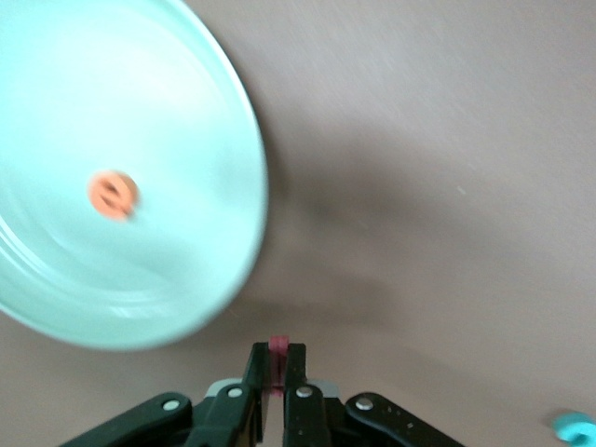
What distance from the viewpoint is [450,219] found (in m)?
0.19

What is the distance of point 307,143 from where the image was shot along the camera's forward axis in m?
0.18

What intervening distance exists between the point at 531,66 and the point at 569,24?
0.067ft

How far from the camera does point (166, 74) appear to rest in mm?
173

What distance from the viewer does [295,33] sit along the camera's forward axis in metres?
0.17

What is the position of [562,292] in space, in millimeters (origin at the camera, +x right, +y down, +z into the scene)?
(141, 35, 193)

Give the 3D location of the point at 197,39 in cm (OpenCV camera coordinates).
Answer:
(-4.4, -8.1, 15.4)

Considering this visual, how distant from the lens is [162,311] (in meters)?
0.21

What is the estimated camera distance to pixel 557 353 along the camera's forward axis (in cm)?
20.3

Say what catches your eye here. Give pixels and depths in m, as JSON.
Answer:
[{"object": "green plate", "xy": [140, 279], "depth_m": 0.210}]

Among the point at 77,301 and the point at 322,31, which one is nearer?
the point at 322,31

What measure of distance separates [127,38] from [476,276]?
0.700 ft

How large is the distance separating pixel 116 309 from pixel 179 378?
2.55 inches

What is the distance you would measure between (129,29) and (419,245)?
0.582 feet

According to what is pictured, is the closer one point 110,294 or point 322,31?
point 322,31

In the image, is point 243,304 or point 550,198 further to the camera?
point 243,304

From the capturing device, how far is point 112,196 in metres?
0.20

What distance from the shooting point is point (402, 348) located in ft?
0.70
